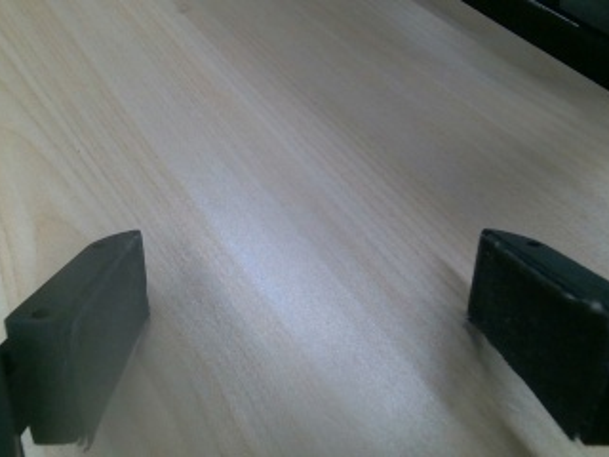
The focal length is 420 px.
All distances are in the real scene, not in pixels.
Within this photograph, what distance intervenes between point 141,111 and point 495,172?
11.2 centimetres

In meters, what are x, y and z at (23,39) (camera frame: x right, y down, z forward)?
(-0.106, -0.072, 0.147)

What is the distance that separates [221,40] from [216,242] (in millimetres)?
84

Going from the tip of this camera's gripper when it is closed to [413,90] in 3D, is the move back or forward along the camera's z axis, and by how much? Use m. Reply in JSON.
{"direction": "forward", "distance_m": 0.029}

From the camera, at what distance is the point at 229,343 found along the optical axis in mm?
97

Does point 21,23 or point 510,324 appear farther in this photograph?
point 21,23

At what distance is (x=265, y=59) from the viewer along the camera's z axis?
14.6cm

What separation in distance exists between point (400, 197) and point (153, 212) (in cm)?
7.0

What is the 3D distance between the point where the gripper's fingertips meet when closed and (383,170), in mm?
35

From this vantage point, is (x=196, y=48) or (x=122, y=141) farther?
(x=196, y=48)

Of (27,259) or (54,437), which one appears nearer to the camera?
(54,437)

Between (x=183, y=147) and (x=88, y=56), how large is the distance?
5.9 centimetres

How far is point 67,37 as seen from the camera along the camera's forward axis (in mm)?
148

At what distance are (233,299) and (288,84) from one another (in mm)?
78

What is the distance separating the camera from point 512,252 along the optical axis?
8.0 cm

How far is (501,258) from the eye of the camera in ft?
0.266

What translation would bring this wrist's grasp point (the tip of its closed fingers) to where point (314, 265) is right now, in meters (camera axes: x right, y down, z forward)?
(0.003, 0.003, -0.004)

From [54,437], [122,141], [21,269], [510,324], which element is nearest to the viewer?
[54,437]

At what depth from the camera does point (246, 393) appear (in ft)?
0.303

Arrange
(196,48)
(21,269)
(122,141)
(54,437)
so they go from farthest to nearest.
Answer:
(196,48) > (122,141) > (21,269) > (54,437)

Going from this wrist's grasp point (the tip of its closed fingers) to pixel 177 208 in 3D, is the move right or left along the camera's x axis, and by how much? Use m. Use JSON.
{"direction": "left", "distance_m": 0.036}

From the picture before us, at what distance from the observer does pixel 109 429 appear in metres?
0.087

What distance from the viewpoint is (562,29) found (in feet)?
0.484

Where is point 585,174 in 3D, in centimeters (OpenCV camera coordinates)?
(8.2, -1.6, 12.7)

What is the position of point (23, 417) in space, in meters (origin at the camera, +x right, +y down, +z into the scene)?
(-0.042, 0.028, 0.058)

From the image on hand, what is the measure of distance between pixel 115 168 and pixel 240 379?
0.073 meters

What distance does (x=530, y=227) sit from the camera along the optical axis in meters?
0.118
